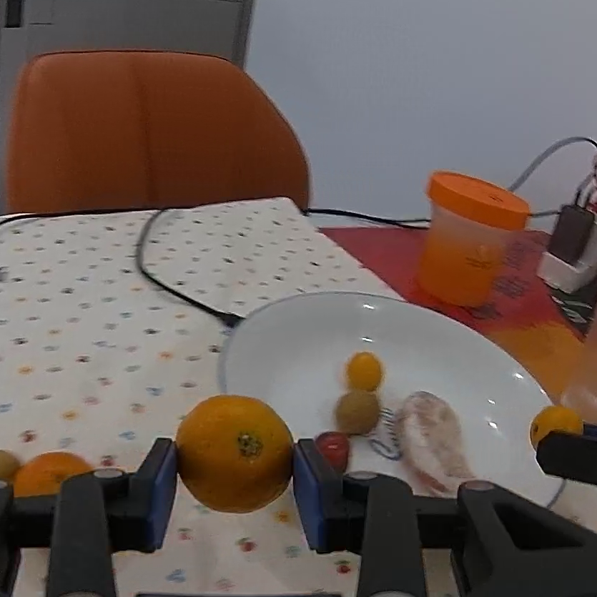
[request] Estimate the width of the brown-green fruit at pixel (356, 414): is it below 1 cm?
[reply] no
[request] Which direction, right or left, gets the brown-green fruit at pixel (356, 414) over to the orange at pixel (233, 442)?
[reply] left
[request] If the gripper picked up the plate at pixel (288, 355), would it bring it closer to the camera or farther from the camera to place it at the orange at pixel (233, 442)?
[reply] closer
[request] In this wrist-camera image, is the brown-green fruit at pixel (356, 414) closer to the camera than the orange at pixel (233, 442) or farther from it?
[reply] farther
